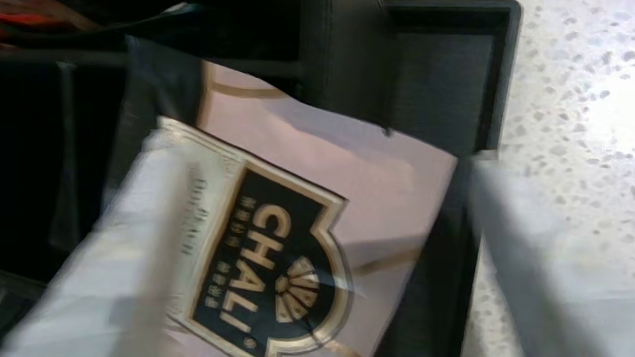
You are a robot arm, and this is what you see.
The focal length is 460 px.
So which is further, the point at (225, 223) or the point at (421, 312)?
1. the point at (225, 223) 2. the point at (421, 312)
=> 2
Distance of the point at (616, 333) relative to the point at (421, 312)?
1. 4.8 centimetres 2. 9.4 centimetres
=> 2
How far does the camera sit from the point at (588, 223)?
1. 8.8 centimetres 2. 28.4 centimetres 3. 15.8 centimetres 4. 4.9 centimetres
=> 3
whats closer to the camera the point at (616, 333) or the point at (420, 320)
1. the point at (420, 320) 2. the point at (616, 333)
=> 2
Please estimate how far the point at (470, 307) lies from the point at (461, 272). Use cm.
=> 1.4 centimetres
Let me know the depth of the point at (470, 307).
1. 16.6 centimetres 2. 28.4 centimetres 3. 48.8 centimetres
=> 1
